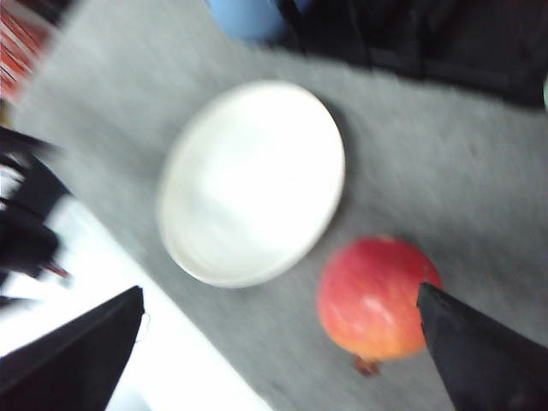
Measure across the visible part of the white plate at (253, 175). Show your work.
Physical size: about 20.0 cm
Opposite edges: (191, 274), (311, 93)
Size in the image = sqrt((311 - 191)^2 + (274 - 93)^2) = 217 px
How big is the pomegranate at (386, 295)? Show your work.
Physical size: about 7.7 cm
Opposite edges: (327, 331), (434, 267)
Size in the image = sqrt((434 - 327)^2 + (331 - 267)^2) = 125 px
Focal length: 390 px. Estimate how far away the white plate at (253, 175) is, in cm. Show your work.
Depth = focal length * physical size / size in the image = 390 * 20.0 / 217 = 35.9 cm
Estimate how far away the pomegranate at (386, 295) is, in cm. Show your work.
Depth = focal length * physical size / size in the image = 390 * 7.7 / 125 = 24.0 cm
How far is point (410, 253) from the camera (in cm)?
23.7
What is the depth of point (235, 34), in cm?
35.6
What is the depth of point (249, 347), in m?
0.33
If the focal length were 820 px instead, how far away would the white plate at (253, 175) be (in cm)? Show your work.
Depth = focal length * physical size / size in the image = 820 * 20.0 / 217 = 75.6 cm
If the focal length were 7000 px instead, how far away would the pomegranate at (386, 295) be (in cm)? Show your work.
Depth = focal length * physical size / size in the image = 7000 * 7.7 / 125 = 431.2 cm
